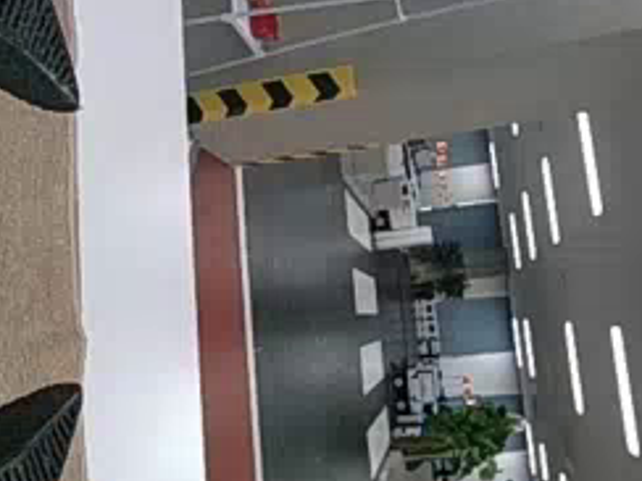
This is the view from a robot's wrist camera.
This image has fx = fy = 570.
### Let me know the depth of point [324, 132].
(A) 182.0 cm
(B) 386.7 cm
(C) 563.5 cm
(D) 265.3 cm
(D)

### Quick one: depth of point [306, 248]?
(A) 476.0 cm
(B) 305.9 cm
(A)

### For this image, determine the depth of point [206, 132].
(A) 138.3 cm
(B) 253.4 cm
(B)

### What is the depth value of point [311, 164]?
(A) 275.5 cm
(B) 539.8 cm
(B)

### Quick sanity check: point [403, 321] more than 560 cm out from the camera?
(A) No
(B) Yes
(B)

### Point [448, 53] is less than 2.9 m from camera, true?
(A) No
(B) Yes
(B)

